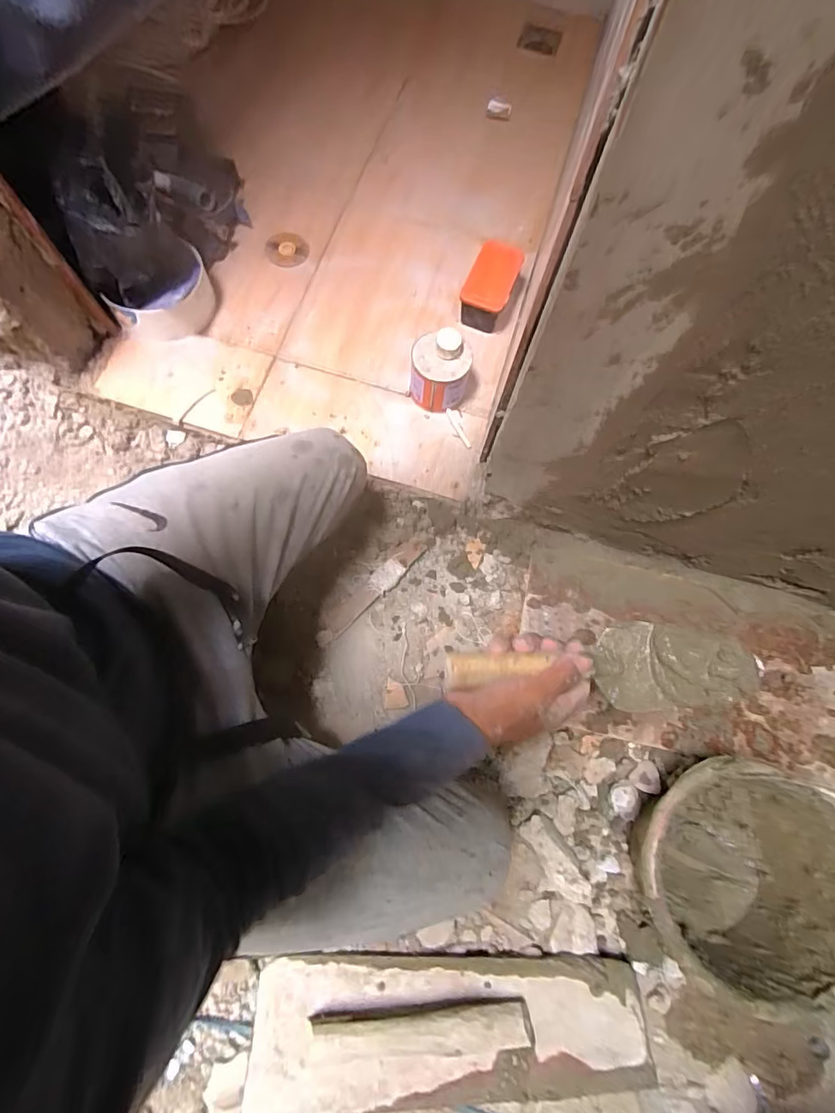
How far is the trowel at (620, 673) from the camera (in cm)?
47.5
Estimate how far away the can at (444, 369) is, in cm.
84.1
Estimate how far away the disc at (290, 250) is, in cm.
97.5
